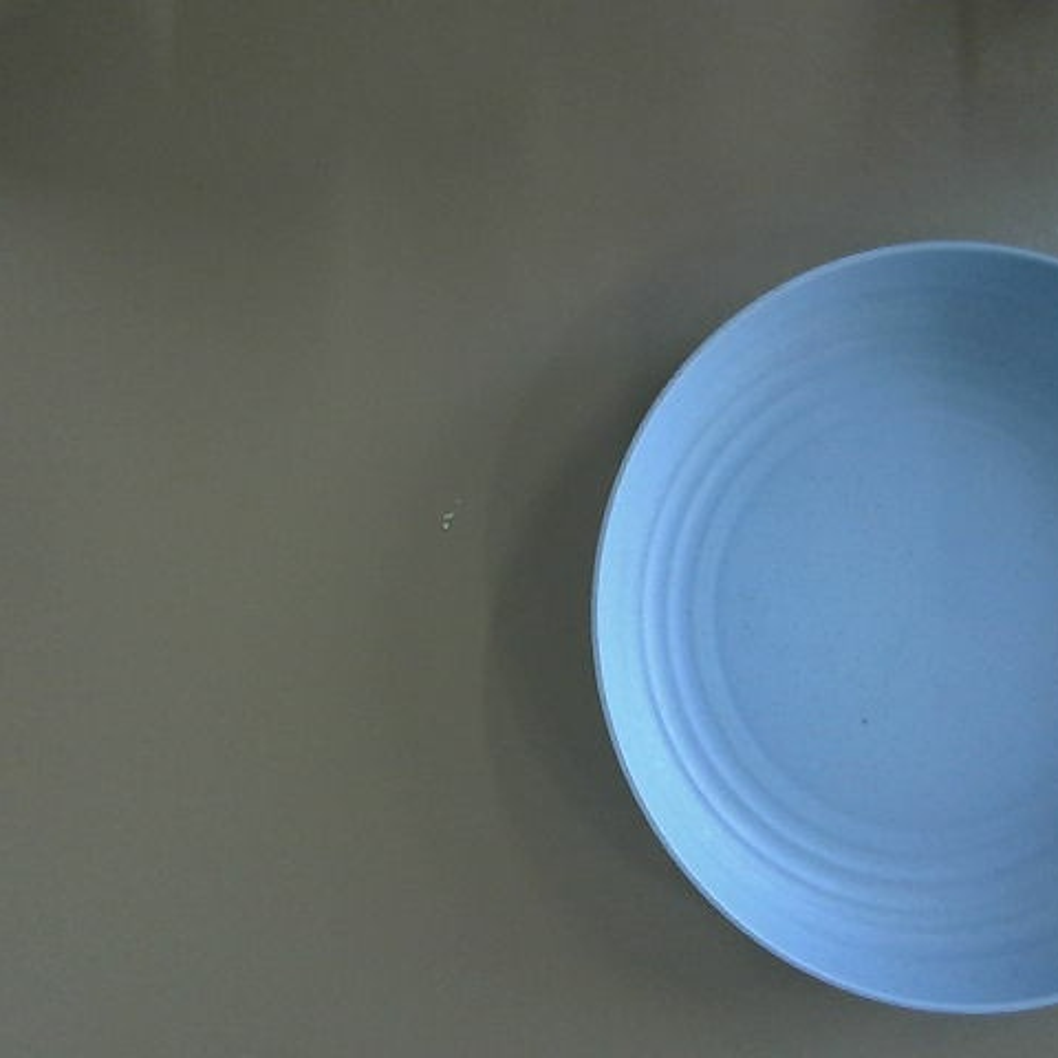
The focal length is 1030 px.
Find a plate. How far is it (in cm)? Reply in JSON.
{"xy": [862, 560], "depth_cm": 32.4}
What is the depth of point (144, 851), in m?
0.306
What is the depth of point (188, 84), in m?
0.321
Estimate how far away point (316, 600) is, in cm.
31.4
